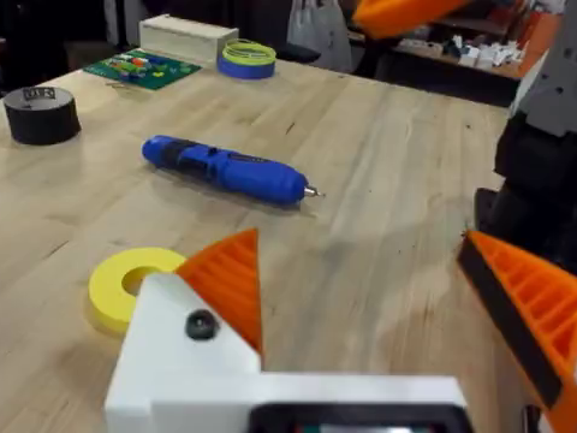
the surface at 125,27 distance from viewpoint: 2645 millimetres
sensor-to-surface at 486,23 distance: 1776 millimetres
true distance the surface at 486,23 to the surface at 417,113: 1239 millimetres
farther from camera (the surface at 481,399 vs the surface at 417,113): the surface at 417,113
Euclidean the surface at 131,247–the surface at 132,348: 311 millimetres
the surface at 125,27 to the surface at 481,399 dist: 2889 millimetres
